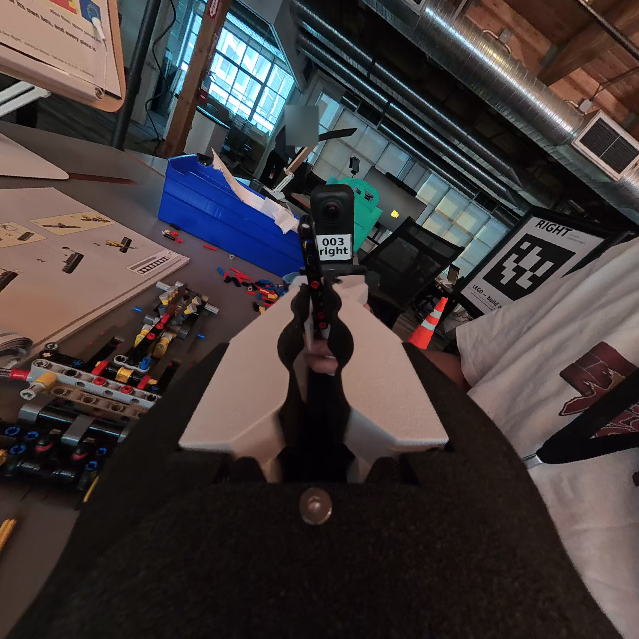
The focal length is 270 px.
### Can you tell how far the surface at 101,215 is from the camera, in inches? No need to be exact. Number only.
15

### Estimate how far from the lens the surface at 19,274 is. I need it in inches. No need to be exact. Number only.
9

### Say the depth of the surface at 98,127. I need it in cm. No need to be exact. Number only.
295

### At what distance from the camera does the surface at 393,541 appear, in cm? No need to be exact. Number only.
5

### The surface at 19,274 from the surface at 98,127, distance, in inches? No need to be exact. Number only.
160

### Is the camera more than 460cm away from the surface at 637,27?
No.

